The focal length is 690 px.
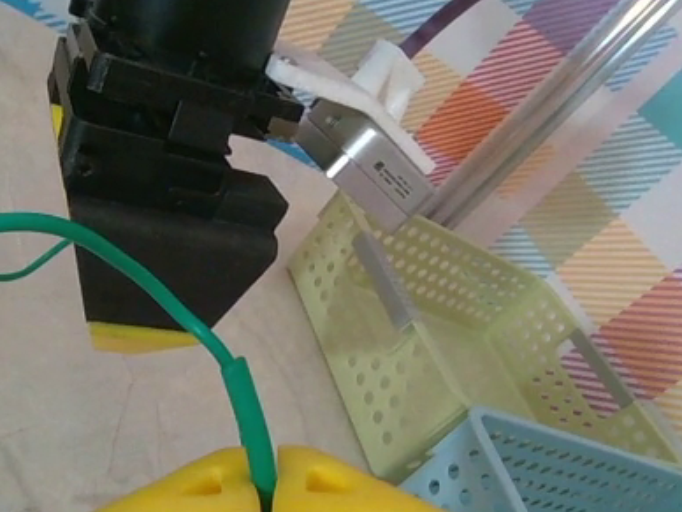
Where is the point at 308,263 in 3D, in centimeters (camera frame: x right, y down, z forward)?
(-2.5, 0.5, 52.3)

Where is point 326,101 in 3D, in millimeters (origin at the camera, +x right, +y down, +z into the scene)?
(-5, -51, 229)

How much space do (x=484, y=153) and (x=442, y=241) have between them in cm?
31.7

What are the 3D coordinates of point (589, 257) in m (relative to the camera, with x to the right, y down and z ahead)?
(0.261, 0.001, 0.769)

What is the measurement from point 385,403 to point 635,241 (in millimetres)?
422

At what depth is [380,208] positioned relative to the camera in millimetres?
249

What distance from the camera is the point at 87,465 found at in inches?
11.41

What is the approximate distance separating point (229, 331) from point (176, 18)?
0.28 metres

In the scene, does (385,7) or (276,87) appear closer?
(276,87)

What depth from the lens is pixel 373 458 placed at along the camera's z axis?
0.43m

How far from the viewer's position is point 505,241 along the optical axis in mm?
857

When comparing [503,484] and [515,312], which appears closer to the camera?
[503,484]

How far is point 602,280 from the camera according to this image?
0.75m

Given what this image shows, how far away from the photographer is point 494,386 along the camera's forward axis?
64.6 centimetres

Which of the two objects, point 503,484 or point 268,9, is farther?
point 503,484

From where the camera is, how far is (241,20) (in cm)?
18.6

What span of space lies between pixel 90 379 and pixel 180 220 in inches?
7.04

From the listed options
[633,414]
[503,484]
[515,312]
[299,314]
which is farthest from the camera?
[515,312]

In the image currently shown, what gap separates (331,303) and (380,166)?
0.861 feet

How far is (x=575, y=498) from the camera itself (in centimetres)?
50.8

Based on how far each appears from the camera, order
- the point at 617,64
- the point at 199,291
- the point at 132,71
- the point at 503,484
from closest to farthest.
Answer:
1. the point at 132,71
2. the point at 199,291
3. the point at 503,484
4. the point at 617,64

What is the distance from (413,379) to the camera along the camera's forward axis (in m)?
0.42

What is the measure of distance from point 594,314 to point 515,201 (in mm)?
184
